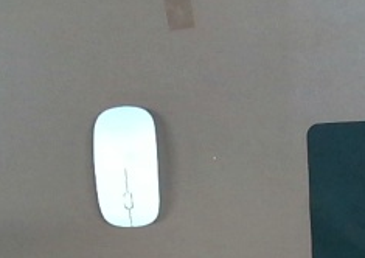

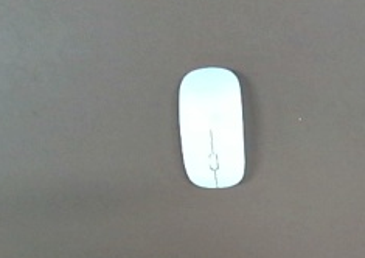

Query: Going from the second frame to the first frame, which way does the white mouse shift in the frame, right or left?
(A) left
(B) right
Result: A
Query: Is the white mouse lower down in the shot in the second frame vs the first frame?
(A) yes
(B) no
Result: B
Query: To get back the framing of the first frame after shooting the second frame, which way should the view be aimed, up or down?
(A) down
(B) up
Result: B
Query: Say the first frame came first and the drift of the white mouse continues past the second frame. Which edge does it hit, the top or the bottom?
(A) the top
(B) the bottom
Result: A
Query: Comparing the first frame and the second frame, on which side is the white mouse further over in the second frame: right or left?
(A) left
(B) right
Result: B
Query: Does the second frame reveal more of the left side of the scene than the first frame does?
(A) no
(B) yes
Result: B
